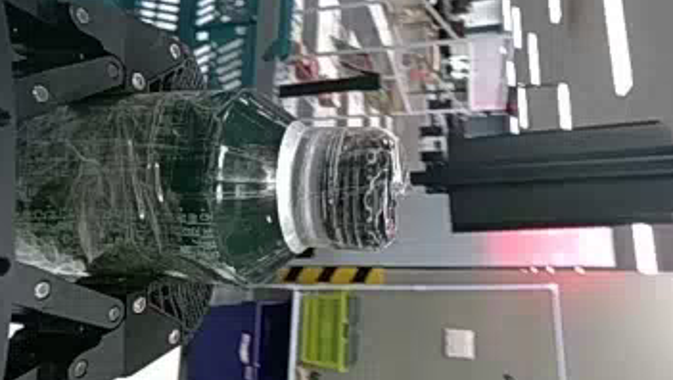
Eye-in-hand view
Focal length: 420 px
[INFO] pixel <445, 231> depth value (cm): 212.8
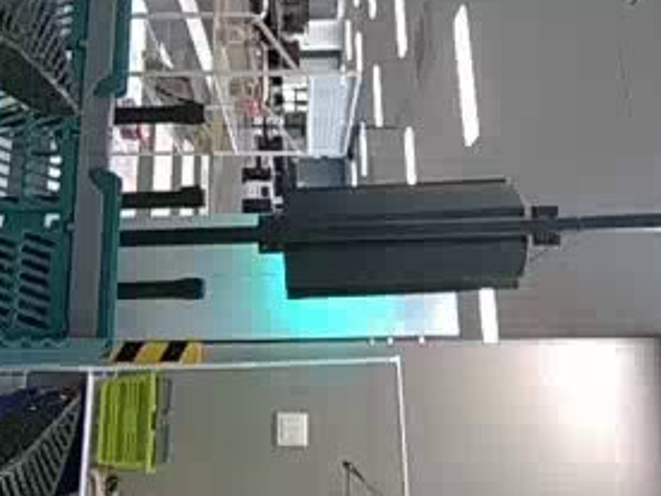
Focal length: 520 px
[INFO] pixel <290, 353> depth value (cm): 215.1
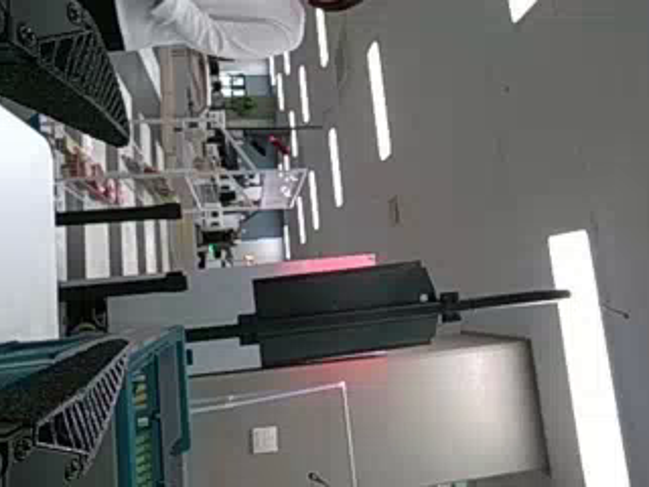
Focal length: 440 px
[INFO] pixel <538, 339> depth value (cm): 250.7
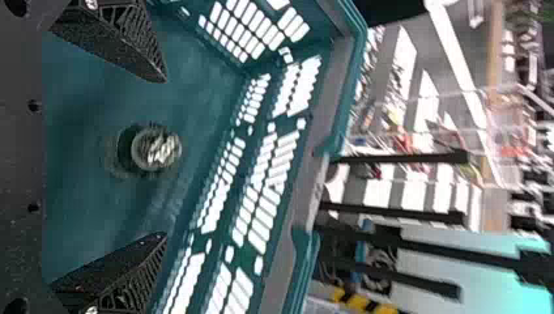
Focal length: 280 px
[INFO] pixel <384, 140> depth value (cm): 185.8
